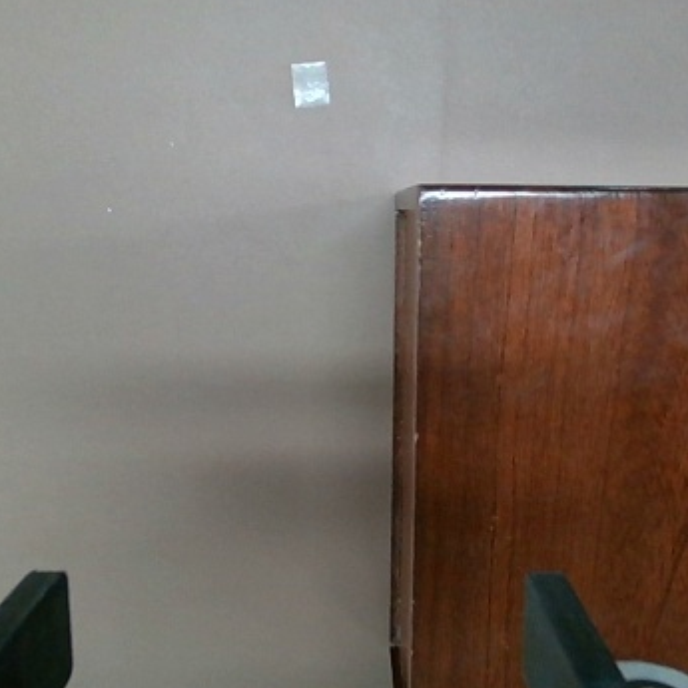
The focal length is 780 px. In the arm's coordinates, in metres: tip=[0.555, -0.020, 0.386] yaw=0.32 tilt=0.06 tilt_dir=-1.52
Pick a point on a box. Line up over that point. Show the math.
Box: pixel (679, 477)
Where the gripper would land: (339, 311)
Gap right in the image ≈ 0.159 m
Gap up in the image ≈ -0.047 m
Image right, in the arm's axes = (cos(yaw), sin(yaw)) = (cos(0.32), sin(0.32)) = (0.949, 0.315)
Image up, in the arm's axes = (-sin(yaw), cos(yaw)) = (-0.315, 0.949)
Move = gap right × image right + gap up × image up = 0.159 × (0.949, 0.315) + (-0.047) × (-0.315, 0.949) = (0.166, 0.005) m
Target = tip + move = (0.555, -0.020) + (0.166, 0.005) = (0.721, -0.015) m
Length of the move = √(0.166² + 0.005²) = 0.166 m
Lined up already (within 0.02 m)? 0.166 ≥ 0.02, so no
